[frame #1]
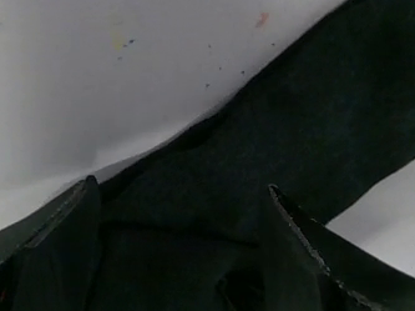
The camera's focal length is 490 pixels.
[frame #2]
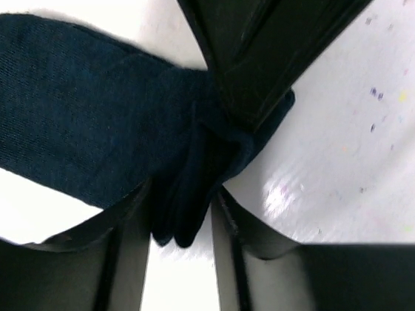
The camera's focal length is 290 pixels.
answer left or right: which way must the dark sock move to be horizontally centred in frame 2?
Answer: right
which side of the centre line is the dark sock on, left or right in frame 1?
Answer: right
